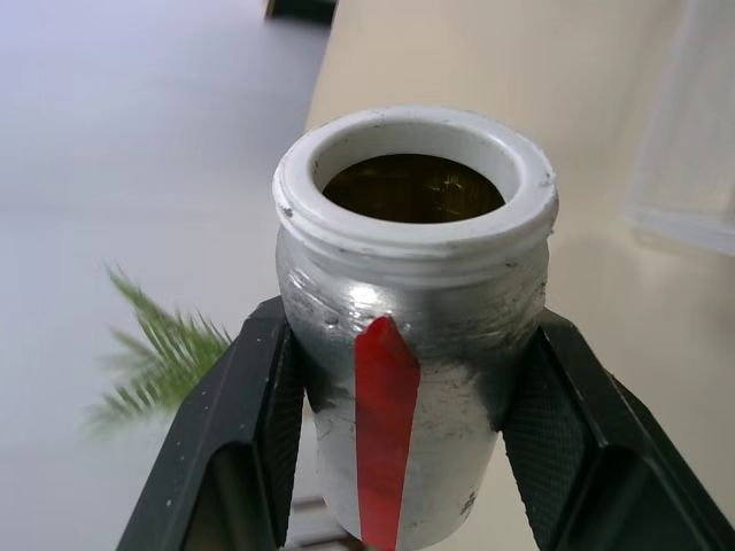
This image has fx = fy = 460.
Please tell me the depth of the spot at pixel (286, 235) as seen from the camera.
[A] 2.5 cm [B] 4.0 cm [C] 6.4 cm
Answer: C
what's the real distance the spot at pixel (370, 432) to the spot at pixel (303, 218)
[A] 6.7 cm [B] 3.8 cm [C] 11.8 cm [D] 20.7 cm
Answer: B
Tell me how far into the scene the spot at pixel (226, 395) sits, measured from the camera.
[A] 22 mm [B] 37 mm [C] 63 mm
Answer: C
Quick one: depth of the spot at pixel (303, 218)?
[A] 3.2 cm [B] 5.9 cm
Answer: B
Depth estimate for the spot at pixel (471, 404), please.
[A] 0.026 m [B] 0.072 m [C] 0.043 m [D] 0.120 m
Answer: B
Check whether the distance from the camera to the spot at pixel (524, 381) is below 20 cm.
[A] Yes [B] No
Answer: A
